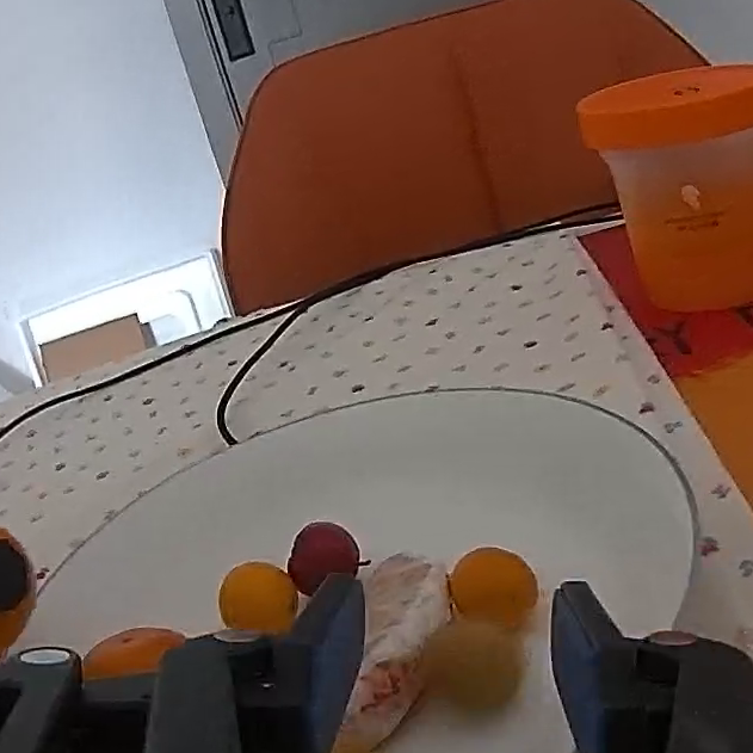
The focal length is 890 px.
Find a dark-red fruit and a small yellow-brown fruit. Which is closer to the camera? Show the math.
Dark-red fruit: pixel (325, 547), depth ≈ 27.8 cm
Small yellow-brown fruit: pixel (471, 660), depth ≈ 21.9 cm
Depths: 21.9 < 27.8
Answer: small yellow-brown fruit
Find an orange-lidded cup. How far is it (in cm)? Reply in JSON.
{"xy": [683, 143], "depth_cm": 38.6}
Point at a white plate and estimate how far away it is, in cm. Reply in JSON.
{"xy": [550, 477], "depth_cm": 28.2}
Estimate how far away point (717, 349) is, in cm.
38.8
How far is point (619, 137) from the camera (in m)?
0.399
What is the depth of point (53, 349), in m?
1.782
